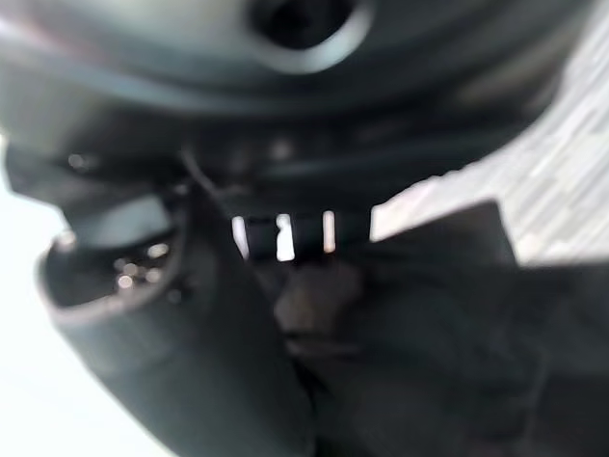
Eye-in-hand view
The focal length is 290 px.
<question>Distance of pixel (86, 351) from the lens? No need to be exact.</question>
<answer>6 cm</answer>
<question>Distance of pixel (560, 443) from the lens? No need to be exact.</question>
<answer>8 cm</answer>
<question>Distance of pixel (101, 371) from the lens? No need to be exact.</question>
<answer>6 cm</answer>
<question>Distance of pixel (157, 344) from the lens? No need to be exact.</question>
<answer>6 cm</answer>
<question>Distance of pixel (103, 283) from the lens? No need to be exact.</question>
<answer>6 cm</answer>
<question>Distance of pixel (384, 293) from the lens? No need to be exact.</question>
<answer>11 cm</answer>
